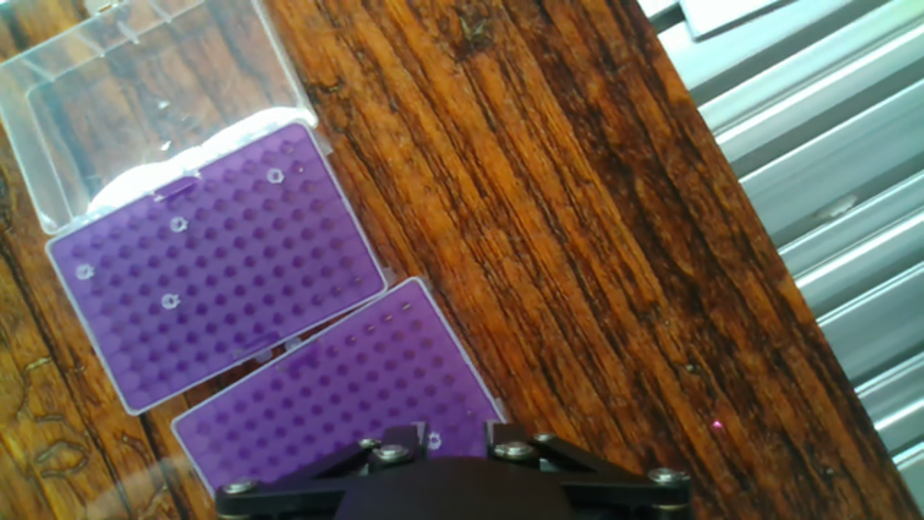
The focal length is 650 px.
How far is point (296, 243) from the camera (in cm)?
27.3
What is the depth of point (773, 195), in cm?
31.8
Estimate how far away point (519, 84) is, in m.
0.32
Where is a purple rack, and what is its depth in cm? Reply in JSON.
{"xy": [223, 265], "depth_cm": 27.3}
